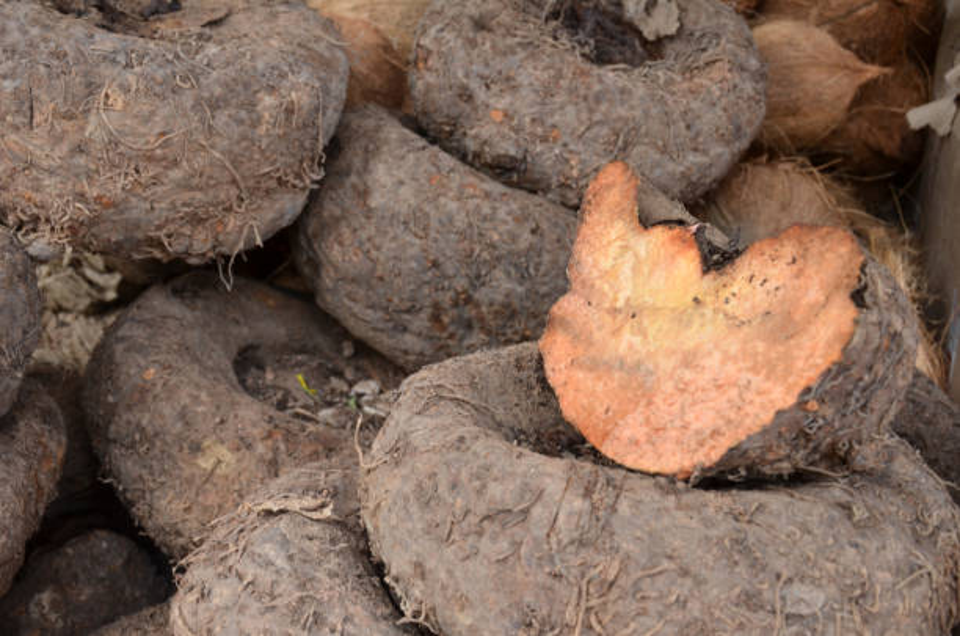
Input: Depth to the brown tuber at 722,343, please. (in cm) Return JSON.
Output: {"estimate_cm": 71.5}
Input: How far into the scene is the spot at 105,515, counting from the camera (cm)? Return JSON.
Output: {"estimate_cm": 97.5}
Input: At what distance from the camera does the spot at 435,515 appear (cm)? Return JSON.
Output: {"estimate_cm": 71.6}
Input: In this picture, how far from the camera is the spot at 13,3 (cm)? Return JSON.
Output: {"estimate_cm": 85.6}
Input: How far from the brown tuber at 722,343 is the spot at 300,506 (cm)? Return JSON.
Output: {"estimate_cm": 24.4}
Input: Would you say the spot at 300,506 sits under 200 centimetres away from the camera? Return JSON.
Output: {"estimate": true}
